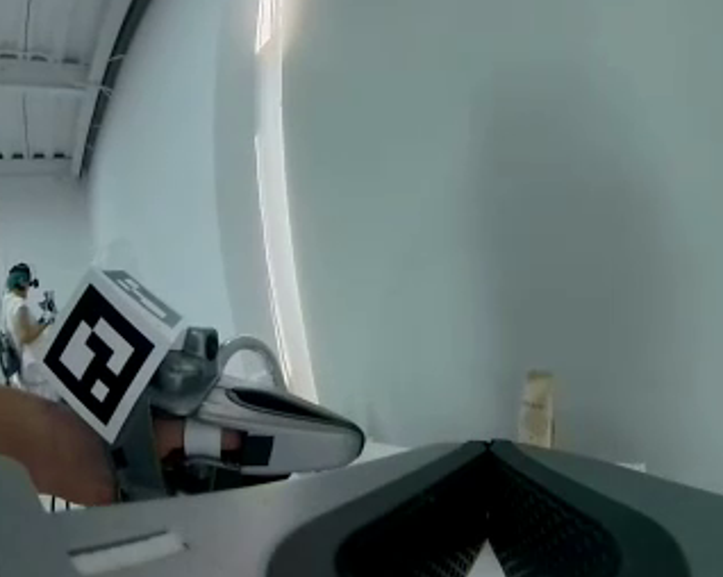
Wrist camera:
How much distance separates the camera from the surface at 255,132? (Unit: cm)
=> 84.0
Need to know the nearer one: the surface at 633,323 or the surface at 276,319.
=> surface at 633,323
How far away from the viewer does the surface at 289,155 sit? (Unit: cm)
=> 82.9
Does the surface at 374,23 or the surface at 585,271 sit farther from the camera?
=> surface at 374,23
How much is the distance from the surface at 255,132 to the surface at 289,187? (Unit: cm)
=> 16.6
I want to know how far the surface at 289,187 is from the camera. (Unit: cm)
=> 83.7
